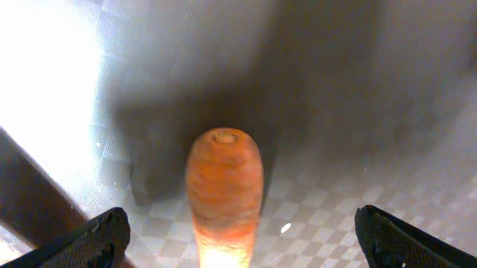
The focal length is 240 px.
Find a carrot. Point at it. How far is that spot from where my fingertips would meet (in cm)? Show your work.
Where the fingertips would meet: pixel (237, 220), depth: about 9.5 cm
Carrot: pixel (224, 174), depth: about 8.9 cm
Forward = object depth - fingertip depth = 8.9 - 9.5 = -0.6 cm
Right of the fingertips: about -0.5 cm
Down from the fingertips: about -1.9 cm
Straight-line distance = sqrt(forward^2 + right^2 + down^2) = sqrt((-0.6)^2 + (-0.5)^2 + (-1.9)^2) = 2.1 cm
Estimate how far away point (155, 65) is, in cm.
8.2
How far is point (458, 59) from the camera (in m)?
0.114
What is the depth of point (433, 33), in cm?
10.3
